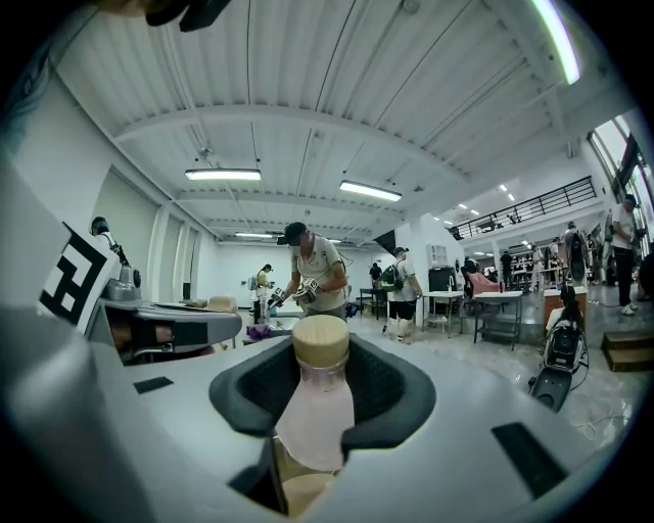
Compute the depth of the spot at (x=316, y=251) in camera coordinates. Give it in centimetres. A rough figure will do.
128
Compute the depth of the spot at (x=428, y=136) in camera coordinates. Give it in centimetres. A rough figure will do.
149
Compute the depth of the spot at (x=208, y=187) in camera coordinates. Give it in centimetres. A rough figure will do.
254
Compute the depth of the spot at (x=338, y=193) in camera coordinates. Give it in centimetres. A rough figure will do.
307
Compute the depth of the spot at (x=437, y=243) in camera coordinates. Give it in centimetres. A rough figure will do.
425
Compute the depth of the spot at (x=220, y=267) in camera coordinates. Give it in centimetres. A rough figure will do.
490
